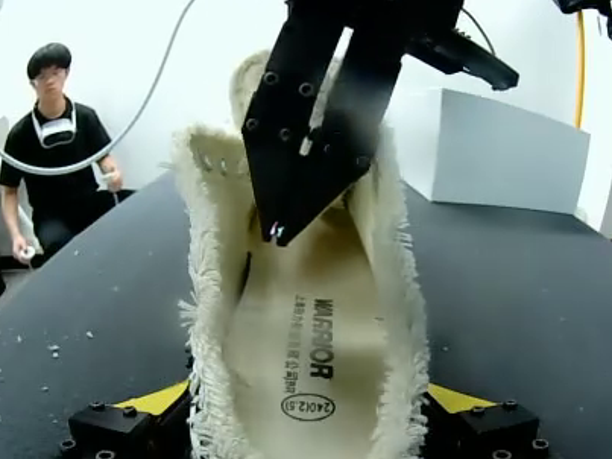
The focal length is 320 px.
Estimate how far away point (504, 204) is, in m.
0.370
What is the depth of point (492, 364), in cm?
13.8
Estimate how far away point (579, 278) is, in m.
0.210
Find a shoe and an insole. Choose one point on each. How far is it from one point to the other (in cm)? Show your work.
Shoe: pixel (324, 392), depth ≈ 10.0 cm
Insole: pixel (310, 424), depth ≈ 9.1 cm
Gap in the image plane ≈ 0.9 cm
Depth gap = 10.0 − 9.1 = 0.9 cm
Straight-line distance = √(gap in the image plane² + depth gap²) = √(0.9² + 0.9²) = 1.3 cm
